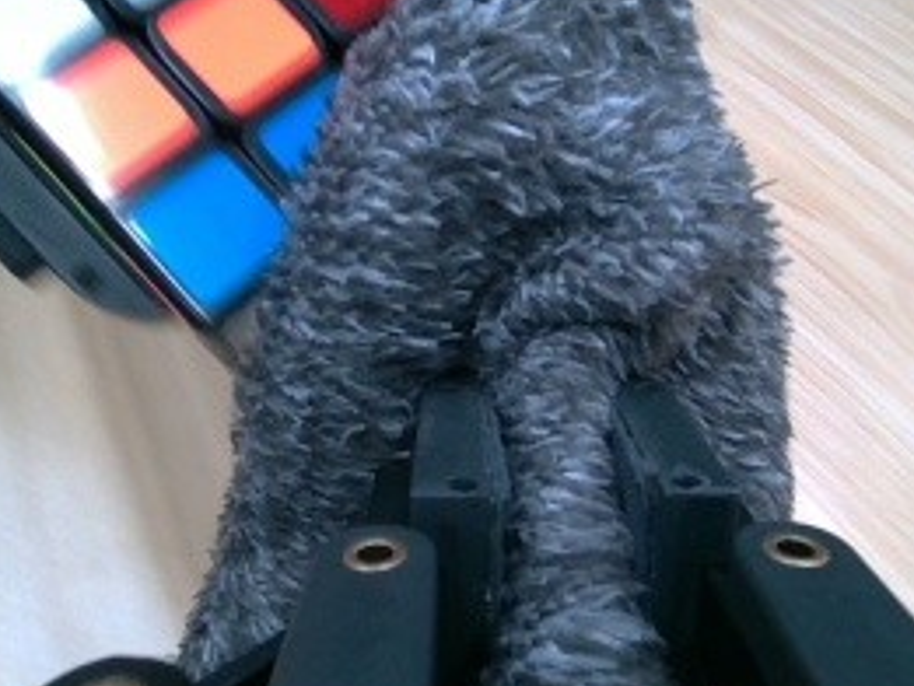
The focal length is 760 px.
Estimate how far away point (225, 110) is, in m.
0.131
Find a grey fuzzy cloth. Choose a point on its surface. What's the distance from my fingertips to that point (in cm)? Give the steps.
Where the fingertips would meet: at (538, 432), depth ≈ 11.2 cm
Grey fuzzy cloth: at (544, 232), depth ≈ 9.4 cm
Forward = object depth − fingertip depth = 9.4 − 11.2 = -1.8 cm
Right of the fingertips ≈ -0.1 cm
Down from the fingertips ≈ -2.6 cm
Total distance = √(forward² + right² + down²) = √((-1.8)² + (-0.1)² + (-2.6)²) = 3.2 cm
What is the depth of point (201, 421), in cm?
22.4
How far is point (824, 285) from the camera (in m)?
0.284
